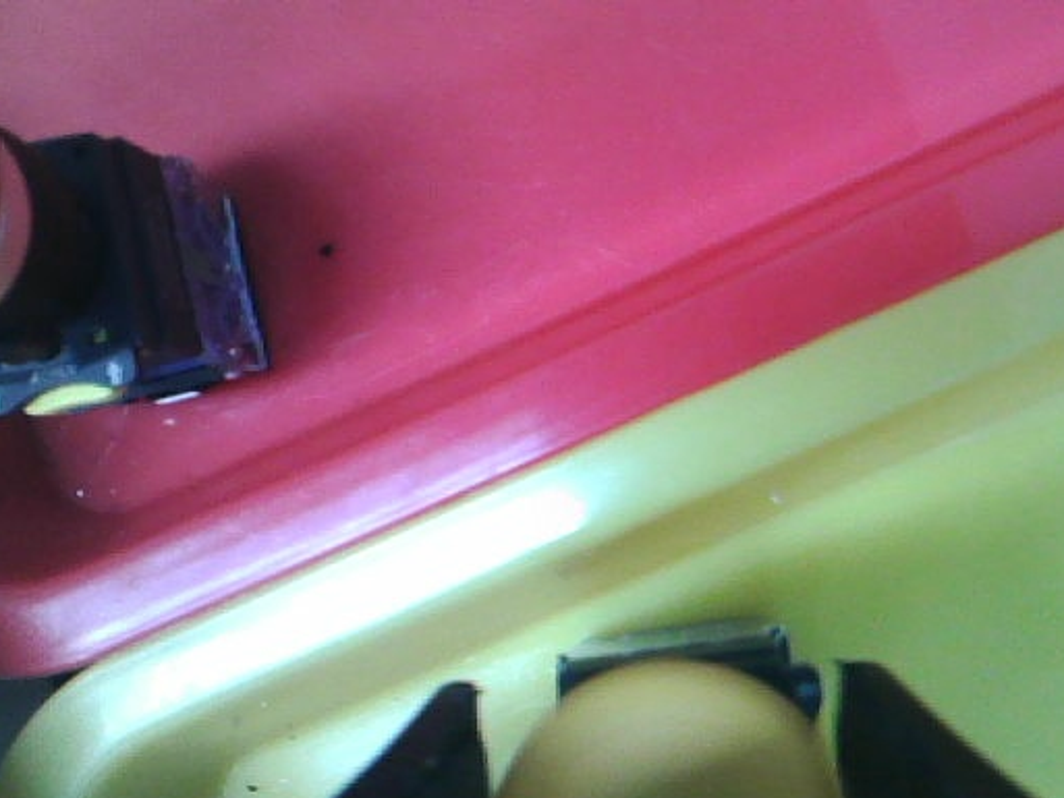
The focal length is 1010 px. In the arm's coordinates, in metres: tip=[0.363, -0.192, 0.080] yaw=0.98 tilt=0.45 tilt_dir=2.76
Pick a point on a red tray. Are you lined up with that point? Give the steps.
Red tray: pixel (536, 218)
Where the gripper would land: (670, 751)
Offset right in the image: about -0.028 m
Offset up in the image: about 0.087 m
Image right, in the arm's axes = (cos(yaw), sin(yaw)) = (cos(0.98), sin(0.98)) = (0.557, 0.830)
Image up, in the arm's axes = (-sin(yaw), cos(yaw)) = (-0.830, 0.557)
Move = offset right * image right + offset up * image up = -0.028 * (0.557, 0.830) + 0.087 * (-0.830, 0.557) = (-0.088, 0.025) m
Goal = tip + move = (0.363, -0.192) + (-0.088, 0.025) = (0.275, -0.167) m
Length of the move = sqrt((-0.088)^2 + 0.025^2) = 0.091 m
Lined up (within 0.02 m)? 0.091 >= 0.02, so no
